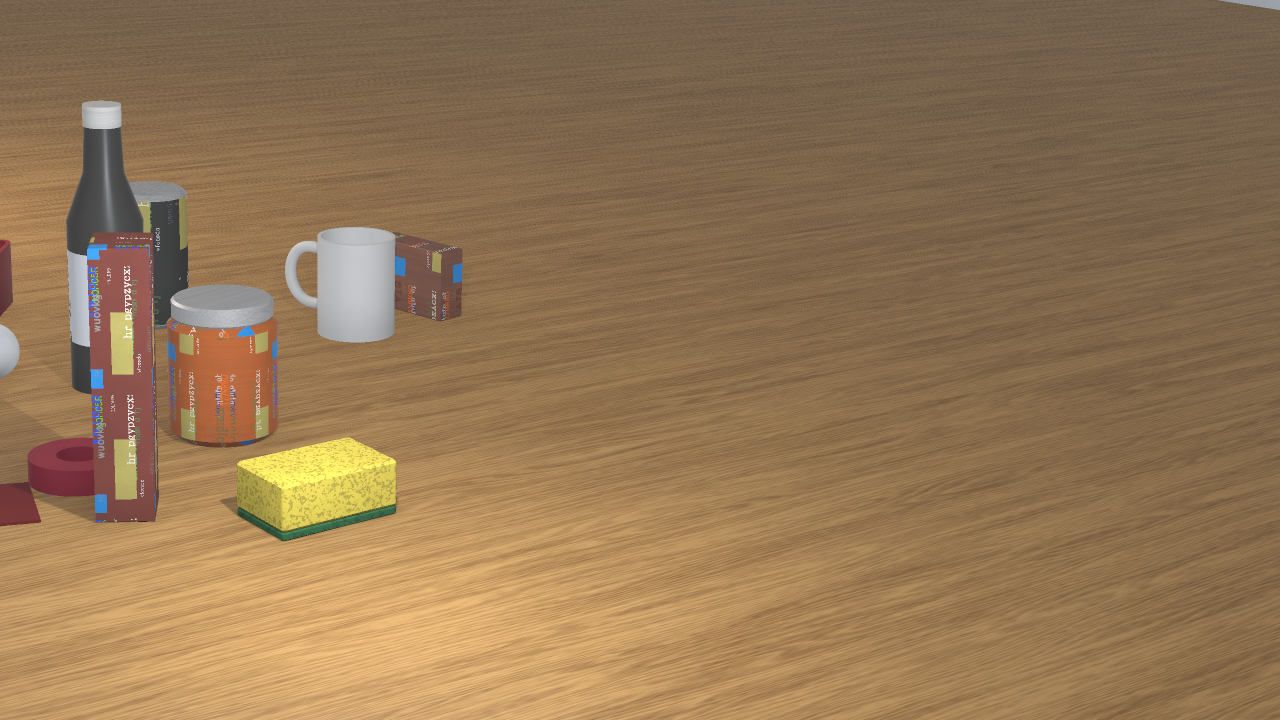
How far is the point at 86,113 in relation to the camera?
1.660 meters

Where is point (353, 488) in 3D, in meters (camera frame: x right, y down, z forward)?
(-0.197, 0.088, 1.458)

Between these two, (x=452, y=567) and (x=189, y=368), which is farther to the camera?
(x=189, y=368)

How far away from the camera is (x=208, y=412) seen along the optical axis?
158.8 cm

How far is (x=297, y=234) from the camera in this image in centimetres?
224.6

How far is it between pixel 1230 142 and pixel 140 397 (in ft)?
6.509

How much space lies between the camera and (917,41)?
3.808 m

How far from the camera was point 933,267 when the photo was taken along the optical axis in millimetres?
2231

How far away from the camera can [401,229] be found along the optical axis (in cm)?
228.7

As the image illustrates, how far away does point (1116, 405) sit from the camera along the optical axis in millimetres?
1802

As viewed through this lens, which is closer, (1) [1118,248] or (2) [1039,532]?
(2) [1039,532]

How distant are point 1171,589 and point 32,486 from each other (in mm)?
793

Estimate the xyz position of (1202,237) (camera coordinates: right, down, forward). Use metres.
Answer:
(0.641, -0.140, 2.420)

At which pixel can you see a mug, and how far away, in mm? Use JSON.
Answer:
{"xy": [350, 283], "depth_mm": 1863}

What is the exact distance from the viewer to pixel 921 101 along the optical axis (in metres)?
3.206

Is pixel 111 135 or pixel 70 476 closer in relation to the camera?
pixel 70 476

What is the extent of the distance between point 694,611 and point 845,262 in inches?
37.04

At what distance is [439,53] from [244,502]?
206.7 cm

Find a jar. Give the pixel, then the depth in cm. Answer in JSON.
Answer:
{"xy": [222, 365], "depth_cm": 157.8}
